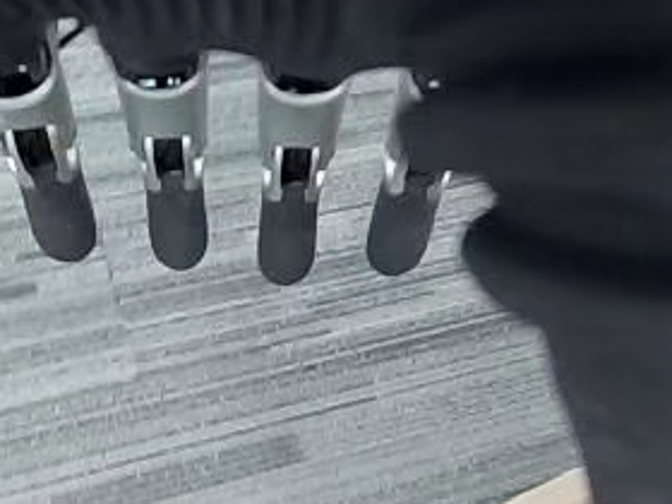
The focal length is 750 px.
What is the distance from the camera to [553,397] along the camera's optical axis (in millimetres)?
666

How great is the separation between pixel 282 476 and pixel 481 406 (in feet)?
0.592

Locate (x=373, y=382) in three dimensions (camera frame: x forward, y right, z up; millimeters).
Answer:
(632, 32, -108)

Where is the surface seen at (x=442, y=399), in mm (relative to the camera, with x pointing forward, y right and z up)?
(639, 89, -123)

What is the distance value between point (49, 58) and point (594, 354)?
86 mm

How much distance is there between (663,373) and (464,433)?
58.5 cm

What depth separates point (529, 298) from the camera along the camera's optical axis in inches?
2.80

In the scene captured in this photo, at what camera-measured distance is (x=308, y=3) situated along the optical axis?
8.1cm

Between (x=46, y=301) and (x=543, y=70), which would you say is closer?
(x=543, y=70)

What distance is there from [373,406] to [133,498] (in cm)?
21.1

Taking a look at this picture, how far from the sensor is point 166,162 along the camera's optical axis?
0.576ft

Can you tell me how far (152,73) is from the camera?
0.145m

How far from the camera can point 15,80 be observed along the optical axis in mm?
114

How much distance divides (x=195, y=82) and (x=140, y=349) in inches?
18.47

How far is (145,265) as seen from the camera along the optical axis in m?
0.637

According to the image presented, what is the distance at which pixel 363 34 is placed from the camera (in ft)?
0.264

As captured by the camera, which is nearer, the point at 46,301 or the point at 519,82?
the point at 519,82

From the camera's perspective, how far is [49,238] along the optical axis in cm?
16.4

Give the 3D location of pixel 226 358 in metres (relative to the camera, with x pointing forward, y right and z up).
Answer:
(0.612, -0.088, -0.086)

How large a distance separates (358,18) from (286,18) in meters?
0.010
